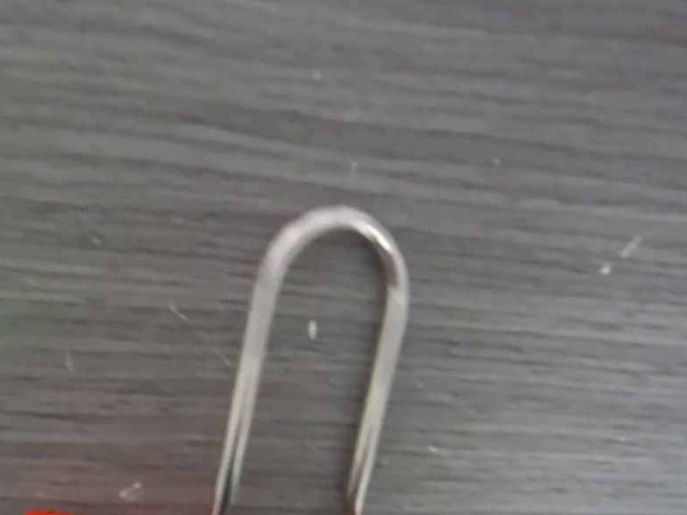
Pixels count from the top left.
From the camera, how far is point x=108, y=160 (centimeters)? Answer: 9.4 centimeters
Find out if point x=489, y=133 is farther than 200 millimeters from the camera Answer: Nope
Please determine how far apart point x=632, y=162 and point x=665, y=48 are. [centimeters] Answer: 1.9 centimeters
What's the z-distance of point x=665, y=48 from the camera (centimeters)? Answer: 12.7 centimeters
